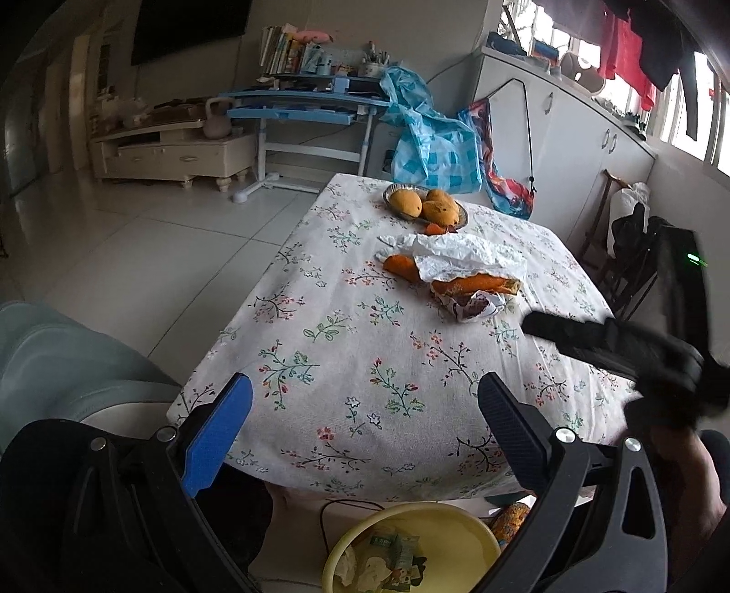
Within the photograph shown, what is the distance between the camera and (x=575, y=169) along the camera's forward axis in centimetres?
104.4

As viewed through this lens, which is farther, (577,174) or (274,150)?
(274,150)

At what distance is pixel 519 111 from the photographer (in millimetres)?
960

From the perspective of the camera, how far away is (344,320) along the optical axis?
24.1 cm

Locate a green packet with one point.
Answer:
(395,554)

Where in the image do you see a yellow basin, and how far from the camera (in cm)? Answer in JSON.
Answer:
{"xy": [447, 529], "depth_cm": 29.6}

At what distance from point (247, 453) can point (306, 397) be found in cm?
6.3

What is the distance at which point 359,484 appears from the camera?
0.621 ft

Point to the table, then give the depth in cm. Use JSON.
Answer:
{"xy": [347, 347], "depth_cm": 22.0}

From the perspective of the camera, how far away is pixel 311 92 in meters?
0.88

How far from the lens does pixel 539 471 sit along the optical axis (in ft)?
0.18

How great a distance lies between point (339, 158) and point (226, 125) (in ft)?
2.25

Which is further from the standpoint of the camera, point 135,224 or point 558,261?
point 135,224

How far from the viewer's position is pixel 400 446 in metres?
0.17

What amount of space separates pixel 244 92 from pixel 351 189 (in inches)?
39.46

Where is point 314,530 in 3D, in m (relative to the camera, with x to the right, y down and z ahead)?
(-0.095, 0.453, 0.399)

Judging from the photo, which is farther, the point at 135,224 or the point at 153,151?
the point at 153,151

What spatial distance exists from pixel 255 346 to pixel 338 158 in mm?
1383

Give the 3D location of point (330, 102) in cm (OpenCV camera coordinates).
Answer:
(-14.0, -81.4, 97.4)

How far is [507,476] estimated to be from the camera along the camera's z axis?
0.18m

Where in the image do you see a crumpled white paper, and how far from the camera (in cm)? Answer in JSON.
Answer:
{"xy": [461, 253], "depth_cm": 30.0}

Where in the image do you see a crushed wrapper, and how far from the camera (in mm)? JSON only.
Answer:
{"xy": [475, 308], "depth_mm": 249}
